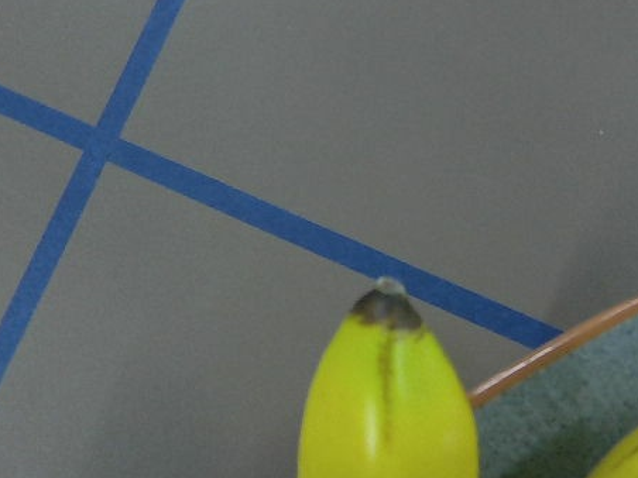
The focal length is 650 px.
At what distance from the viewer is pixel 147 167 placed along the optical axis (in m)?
0.25

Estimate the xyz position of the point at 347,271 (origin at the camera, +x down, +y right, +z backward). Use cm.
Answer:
(1.2, 1.1, -23.9)

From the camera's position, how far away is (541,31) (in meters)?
0.24

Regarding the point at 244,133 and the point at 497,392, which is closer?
the point at 497,392

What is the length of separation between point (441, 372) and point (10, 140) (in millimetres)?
204

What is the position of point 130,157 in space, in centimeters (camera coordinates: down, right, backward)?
(-3.1, -7.2, -25.2)

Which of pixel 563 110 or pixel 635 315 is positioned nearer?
pixel 635 315

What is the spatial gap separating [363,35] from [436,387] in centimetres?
15.9

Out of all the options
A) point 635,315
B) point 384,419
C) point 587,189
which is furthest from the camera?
point 587,189

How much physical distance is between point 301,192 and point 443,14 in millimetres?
86

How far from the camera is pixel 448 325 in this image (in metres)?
0.23

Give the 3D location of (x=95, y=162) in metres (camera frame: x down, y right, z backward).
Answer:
(-0.029, -0.086, -0.253)

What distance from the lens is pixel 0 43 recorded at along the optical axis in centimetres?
26.2

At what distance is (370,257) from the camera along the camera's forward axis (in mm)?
238

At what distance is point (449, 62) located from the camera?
0.24 meters

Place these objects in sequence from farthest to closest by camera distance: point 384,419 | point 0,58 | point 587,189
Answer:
1. point 0,58
2. point 587,189
3. point 384,419

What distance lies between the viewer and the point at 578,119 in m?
0.23

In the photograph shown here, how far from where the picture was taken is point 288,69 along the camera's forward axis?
0.25 metres

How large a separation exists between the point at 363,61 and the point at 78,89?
0.367 ft

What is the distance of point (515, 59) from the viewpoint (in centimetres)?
23.9

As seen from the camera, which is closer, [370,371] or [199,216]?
[370,371]

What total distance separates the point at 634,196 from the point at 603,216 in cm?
1.3

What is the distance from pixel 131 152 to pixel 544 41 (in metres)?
0.16
